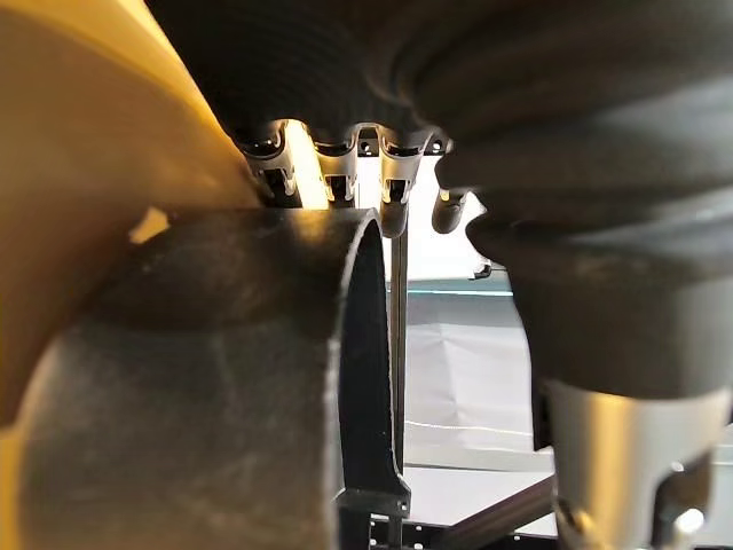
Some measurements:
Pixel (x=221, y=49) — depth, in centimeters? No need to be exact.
6 centimeters
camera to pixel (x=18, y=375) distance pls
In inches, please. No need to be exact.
3 inches
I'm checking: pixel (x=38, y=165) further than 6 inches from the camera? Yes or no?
no
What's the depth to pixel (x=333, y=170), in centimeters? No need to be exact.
11 centimeters
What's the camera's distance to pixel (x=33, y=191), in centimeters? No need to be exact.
7 centimeters
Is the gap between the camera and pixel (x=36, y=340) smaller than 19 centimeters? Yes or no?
yes
